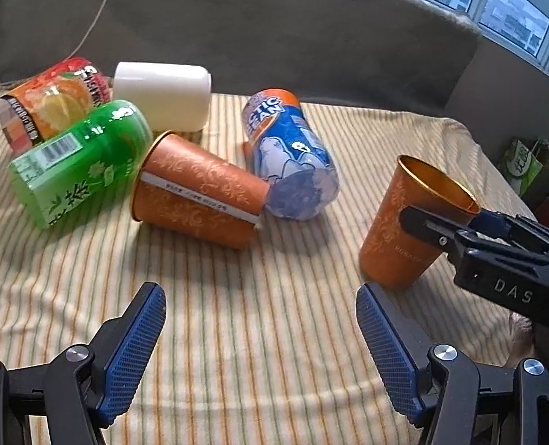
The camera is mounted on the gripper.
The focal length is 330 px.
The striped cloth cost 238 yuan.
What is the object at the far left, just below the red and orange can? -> A green drink can
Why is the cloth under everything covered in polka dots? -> It has stripes, not polka dots.
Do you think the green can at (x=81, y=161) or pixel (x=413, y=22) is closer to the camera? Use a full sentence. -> For the green can at (x=81, y=161) versus pixel (x=413, y=22), closer to the camera is the green can at (x=81, y=161).
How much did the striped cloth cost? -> The striped cloth cost 238 yuan.
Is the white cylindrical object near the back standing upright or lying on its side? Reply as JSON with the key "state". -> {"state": "lying on its side"}
